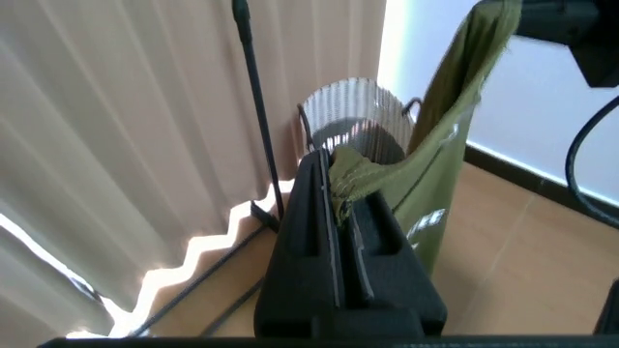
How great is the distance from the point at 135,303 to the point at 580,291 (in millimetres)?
1401

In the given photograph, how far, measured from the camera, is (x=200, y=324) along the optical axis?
98.6 centimetres

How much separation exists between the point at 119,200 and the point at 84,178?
109mm

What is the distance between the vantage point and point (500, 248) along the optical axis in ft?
3.571

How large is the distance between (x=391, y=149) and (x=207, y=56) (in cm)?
67.3

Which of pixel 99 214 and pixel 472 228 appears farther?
pixel 472 228

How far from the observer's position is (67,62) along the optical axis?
0.635m

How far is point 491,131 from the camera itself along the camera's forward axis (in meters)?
1.280

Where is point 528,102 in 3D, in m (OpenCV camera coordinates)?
(0.790, -0.254, 1.127)

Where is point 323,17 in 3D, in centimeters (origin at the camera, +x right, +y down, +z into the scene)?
(5.3, -53.3, 108.1)

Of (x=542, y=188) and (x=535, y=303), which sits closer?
(x=535, y=303)

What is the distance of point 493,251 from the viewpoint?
108.4 cm

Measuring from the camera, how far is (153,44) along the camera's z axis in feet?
2.354

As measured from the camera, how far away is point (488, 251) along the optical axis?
3.559 feet

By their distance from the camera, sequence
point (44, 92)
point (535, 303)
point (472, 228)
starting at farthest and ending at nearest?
point (472, 228) > point (535, 303) > point (44, 92)

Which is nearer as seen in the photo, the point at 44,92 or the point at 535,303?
the point at 44,92

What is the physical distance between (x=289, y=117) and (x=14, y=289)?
90.6 cm

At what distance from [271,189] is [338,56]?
0.595 meters

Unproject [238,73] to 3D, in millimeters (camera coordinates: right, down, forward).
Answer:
(-203, -292, 927)

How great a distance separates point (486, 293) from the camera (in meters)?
0.985

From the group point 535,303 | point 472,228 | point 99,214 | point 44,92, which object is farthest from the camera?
point 472,228

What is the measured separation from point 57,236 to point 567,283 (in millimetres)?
1453

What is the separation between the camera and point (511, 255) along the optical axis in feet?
3.506
